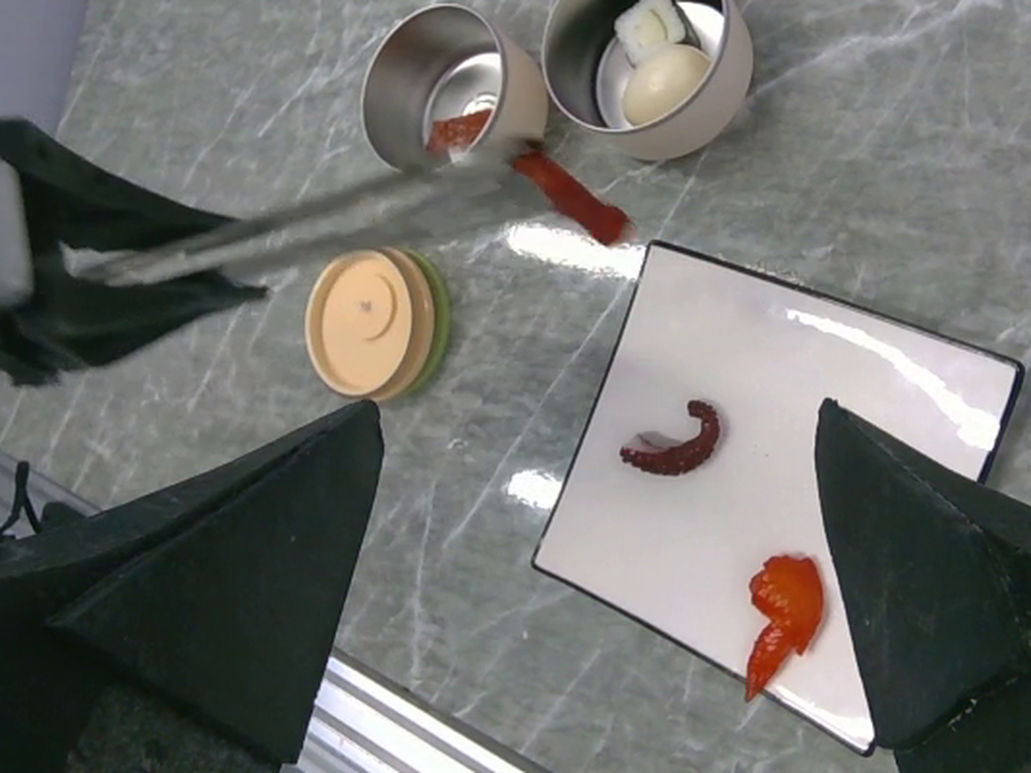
Operator: The white plate is how far from the camera, in inches? Leave out the unit.
Robot: 17.4
Operator: Looking at this picture, how long is the white egg, in inches? Leave out the unit.
Robot: 2.2
Operator: Find the depth of the white egg. (Unit: inches) Leave out the unit.
Robot: 17.4
